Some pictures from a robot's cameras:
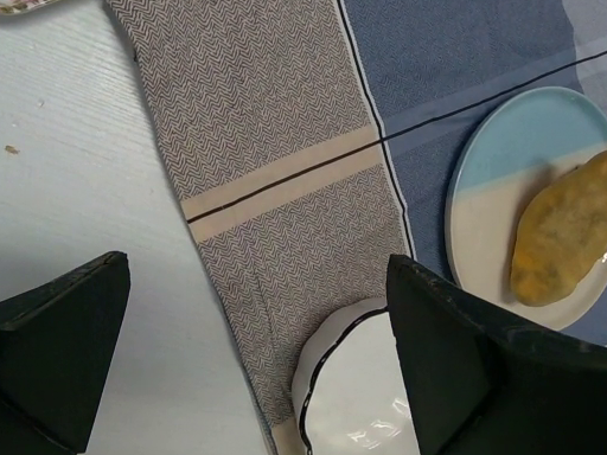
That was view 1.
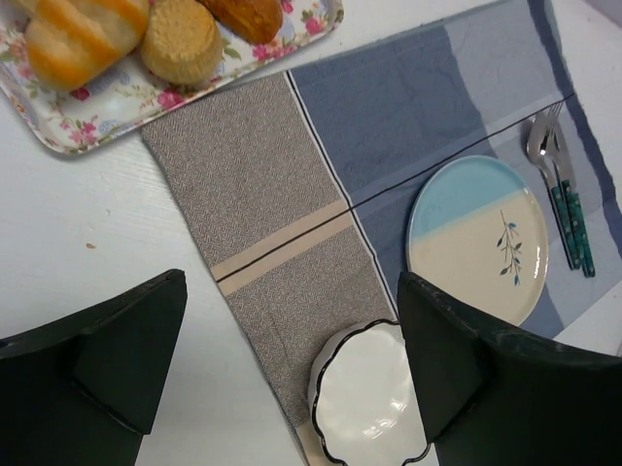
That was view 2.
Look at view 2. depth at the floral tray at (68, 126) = 293 millimeters
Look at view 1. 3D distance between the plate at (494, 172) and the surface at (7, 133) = 343 millimeters
